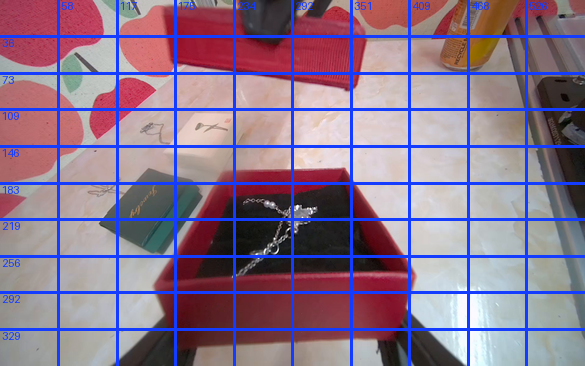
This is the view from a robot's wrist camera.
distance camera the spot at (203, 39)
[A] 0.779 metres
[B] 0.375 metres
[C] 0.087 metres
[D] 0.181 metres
C
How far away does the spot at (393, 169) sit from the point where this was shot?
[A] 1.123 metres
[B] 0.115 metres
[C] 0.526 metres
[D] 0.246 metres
D
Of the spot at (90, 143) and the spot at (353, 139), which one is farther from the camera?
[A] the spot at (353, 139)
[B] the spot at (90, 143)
B
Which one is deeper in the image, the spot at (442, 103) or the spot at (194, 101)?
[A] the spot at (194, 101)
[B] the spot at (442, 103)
A
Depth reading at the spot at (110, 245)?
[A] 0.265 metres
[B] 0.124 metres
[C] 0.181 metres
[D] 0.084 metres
A
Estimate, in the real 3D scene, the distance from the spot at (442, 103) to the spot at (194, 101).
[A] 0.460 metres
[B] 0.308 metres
A
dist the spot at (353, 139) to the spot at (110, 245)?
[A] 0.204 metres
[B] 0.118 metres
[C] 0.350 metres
C
